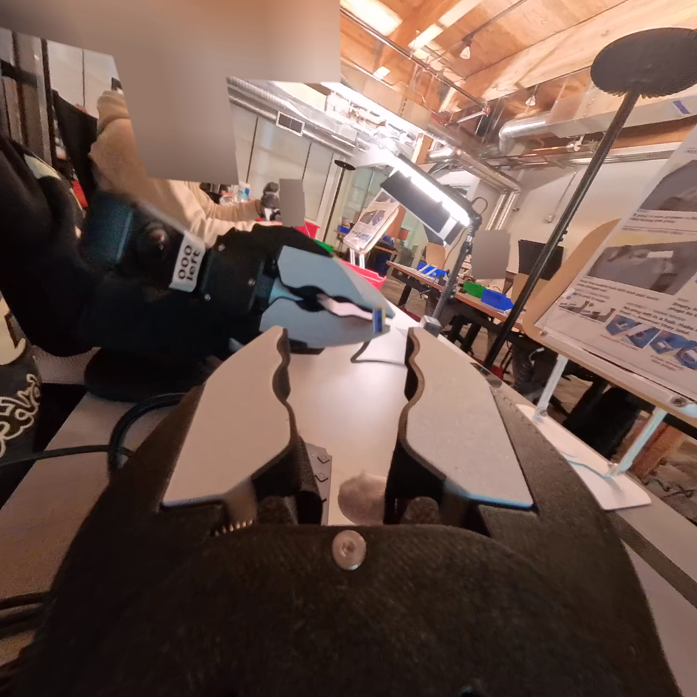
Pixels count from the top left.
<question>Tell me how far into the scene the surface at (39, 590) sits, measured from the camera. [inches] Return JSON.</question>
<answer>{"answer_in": 6.1}</answer>
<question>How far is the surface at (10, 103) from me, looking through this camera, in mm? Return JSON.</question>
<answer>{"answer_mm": 517}</answer>
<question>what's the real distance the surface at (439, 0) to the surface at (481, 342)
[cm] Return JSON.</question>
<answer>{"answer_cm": 367.2}</answer>
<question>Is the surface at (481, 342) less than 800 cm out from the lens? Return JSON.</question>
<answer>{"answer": true}</answer>
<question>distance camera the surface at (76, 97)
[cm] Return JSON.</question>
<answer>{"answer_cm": 329.0}</answer>
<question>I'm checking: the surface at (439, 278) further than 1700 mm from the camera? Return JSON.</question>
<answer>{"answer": true}</answer>
